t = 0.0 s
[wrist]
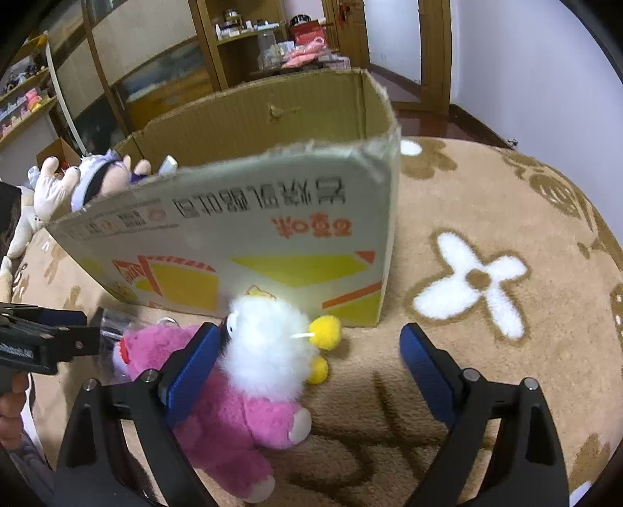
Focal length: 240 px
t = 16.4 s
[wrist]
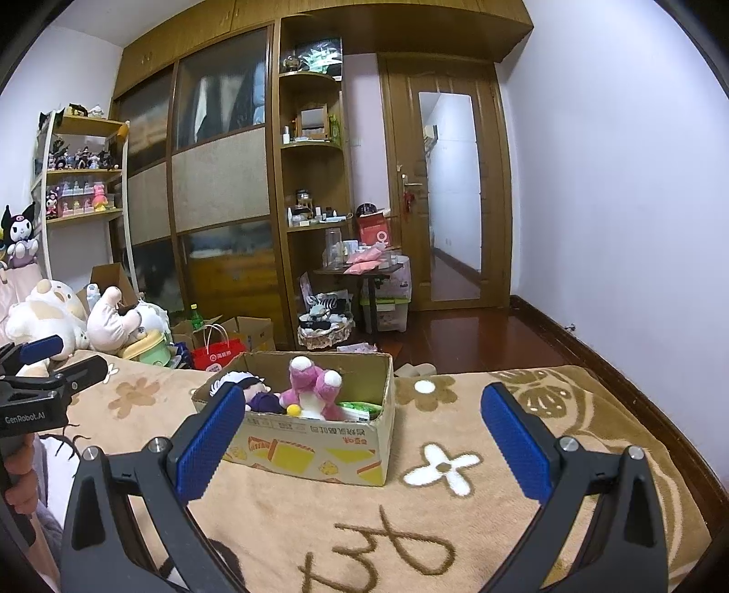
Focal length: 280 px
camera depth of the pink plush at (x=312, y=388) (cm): 30.9
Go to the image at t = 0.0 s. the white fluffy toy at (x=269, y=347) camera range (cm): 9.9
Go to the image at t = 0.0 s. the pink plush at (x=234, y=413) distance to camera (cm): 8.8
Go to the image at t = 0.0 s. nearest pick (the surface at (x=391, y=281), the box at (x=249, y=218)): box at (x=249, y=218)
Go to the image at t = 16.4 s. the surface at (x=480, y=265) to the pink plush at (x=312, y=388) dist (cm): 195.2
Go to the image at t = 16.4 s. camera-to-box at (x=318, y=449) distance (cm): 27.7
